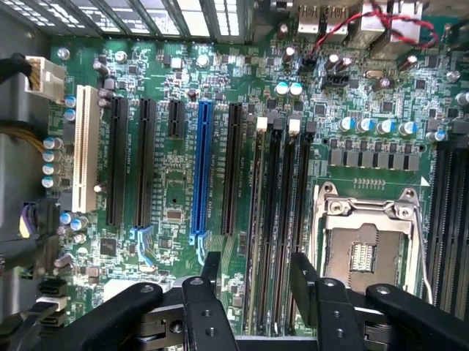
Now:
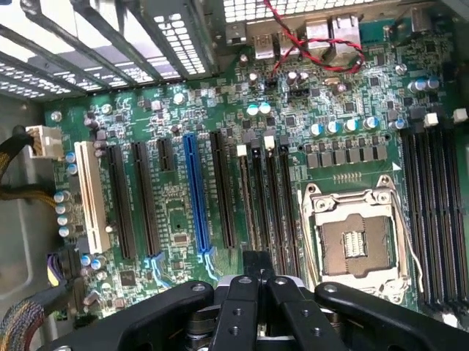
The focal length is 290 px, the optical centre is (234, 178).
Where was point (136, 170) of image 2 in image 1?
[141, 129]
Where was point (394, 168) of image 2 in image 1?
[422, 183]
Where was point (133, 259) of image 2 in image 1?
[118, 227]
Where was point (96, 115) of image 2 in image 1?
[108, 61]
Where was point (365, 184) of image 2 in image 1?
[387, 194]
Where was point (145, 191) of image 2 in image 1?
[145, 155]
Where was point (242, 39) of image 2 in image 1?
[288, 4]
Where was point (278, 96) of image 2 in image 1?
[311, 80]
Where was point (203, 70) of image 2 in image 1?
[237, 32]
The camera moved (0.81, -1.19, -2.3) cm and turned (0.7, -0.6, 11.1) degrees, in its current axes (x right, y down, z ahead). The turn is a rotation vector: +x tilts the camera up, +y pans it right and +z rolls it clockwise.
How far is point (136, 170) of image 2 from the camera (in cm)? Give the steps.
In image 1: (141, 129)
Lens distortion: small
Without the rotation = (141, 129) rotated by (-0.7, 0.6, -11.1) degrees = (137, 151)
Parallax in y = 151 - 170 = -19 px
Pixels from centre = 151 - 178 = -27 px
Depth = (focal length · move down - pixels from centre · move ahead) / parallax = (290 · (-1.19) - (-27) · (-2.3)) / (-19) = (-345.1 - 62.1) / (-19) = -407.2 / (-19) = 21.4 cm
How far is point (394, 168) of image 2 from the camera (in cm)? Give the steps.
In image 1: (422, 183)
Lens distortion: small
Without the rotation = (422, 183) rotated by (-0.7, 0.6, -11.1) degrees = (424, 150)
Parallax in x = 424 - 394 = 30 px
Pixels from centre = 424 - 234 = 190 px
Depth = (focal length · move right - pixels from centre · move ahead) / parallax = (290 · 0.81 - 190 · (-2.3)) / 30 = (234.9 - (-437)) / 30 = 671.9 / 30 = 22.4 cm
